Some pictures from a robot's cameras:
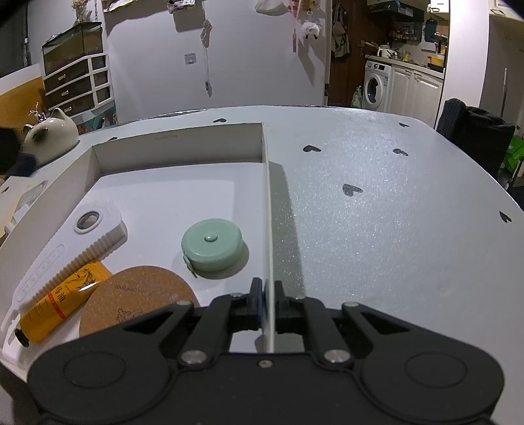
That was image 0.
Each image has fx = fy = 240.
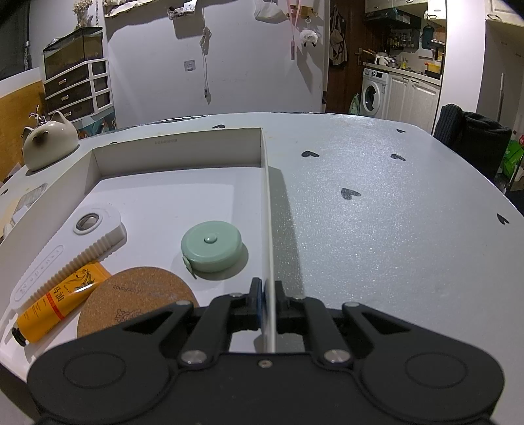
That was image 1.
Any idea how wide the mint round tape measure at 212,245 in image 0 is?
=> I'd put it at 5.0 cm.
